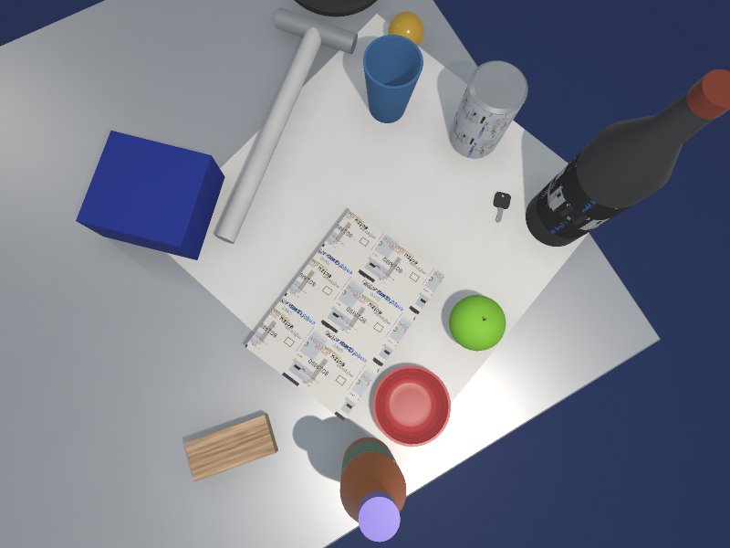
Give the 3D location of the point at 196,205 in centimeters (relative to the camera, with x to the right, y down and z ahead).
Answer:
(-19.5, -7.9, 57.9)

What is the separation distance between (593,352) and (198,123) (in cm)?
58.9

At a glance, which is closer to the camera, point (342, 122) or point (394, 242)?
point (394, 242)

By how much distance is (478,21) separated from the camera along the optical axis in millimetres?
1515

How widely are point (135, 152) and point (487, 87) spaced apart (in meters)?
0.41

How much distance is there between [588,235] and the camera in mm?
651

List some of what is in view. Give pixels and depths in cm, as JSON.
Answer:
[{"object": "key", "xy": [501, 204], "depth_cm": 65.1}, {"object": "cup", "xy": [391, 69], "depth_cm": 63.9}, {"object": "bottle", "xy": [623, 164], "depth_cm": 44.4}, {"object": "block", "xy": [231, 447], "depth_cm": 56.5}]

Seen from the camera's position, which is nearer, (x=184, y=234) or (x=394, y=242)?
(x=184, y=234)

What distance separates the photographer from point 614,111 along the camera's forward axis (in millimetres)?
1467

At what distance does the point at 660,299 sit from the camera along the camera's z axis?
1.36 metres

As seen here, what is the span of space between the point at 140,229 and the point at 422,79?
0.41 m

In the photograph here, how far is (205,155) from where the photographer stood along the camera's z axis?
0.58 m

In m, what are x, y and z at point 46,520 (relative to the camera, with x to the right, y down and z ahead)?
(-0.359, 0.278, 0.565)

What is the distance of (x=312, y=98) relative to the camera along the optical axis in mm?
676

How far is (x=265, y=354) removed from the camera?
588 millimetres

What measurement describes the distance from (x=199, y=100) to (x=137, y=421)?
419 millimetres

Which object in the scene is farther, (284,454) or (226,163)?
(226,163)

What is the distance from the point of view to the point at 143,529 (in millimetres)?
566
